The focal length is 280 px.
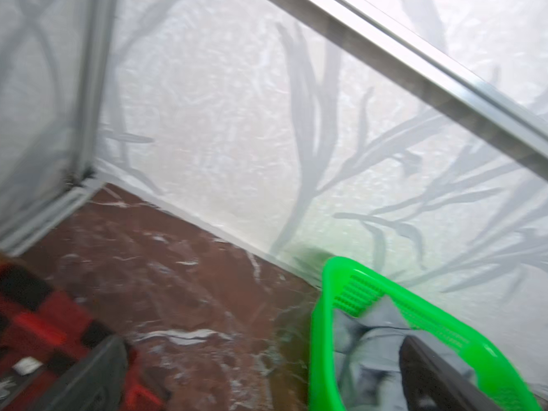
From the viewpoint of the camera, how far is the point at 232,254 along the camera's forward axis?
49.7cm

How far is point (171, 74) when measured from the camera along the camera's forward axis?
0.413m

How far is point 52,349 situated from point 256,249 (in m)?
0.359

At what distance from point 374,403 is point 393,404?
24 mm

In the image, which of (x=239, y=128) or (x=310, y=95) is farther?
(x=239, y=128)

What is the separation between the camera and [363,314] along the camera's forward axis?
1.625ft

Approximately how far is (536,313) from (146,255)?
759 millimetres

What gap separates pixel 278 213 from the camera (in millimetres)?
527

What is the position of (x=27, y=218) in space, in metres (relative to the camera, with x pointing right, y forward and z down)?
(-0.354, 0.382, 0.016)

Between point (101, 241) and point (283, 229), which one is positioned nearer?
point (101, 241)

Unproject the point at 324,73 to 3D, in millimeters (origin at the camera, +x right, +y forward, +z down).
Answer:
(72, 399, -180)

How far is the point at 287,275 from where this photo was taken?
0.532 metres

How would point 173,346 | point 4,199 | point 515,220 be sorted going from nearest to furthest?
point 173,346 → point 4,199 → point 515,220

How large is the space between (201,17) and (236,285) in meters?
0.377

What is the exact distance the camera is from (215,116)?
0.443 meters

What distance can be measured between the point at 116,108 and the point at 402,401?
1.912ft

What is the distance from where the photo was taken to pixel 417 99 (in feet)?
1.337

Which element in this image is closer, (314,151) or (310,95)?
(310,95)

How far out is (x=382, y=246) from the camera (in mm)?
546

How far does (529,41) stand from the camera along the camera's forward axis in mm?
364

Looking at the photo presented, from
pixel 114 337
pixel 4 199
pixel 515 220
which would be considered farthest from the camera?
pixel 515 220

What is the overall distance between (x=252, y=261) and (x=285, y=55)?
12.77 inches

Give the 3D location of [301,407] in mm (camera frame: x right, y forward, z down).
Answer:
(35, 370, 245)
